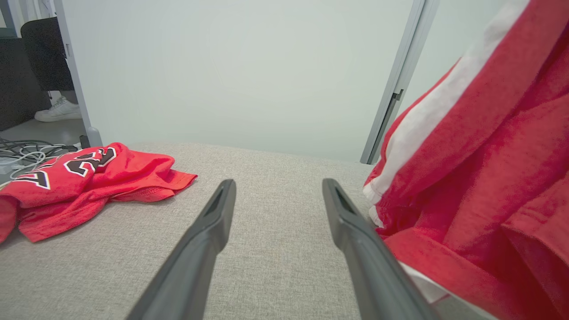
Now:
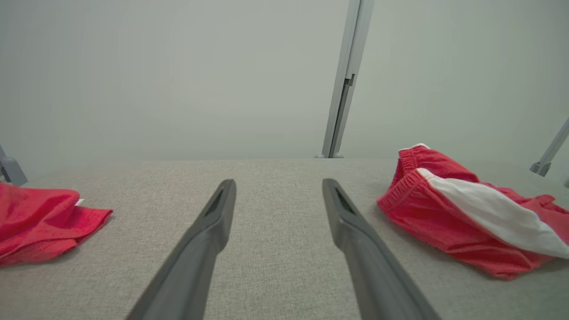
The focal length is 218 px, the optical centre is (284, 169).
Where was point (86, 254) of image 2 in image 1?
[180, 203]
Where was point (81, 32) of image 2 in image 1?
[171, 32]
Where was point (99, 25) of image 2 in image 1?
[186, 28]
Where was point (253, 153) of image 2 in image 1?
[296, 152]
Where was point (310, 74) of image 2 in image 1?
[360, 85]
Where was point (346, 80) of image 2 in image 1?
[394, 94]
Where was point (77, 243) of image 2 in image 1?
[174, 194]
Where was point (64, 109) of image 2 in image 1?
[146, 93]
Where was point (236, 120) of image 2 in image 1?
[285, 120]
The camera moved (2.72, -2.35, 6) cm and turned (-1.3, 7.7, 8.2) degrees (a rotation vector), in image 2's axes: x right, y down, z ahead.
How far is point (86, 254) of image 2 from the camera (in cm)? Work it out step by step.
Same point in image 1: (180, 203)
Lens distortion: too large to triangulate
Depth ≈ 20.1 cm
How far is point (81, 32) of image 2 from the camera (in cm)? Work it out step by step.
Same point in image 1: (171, 32)
Lens distortion: too large to triangulate
Depth ≈ 48.6 cm
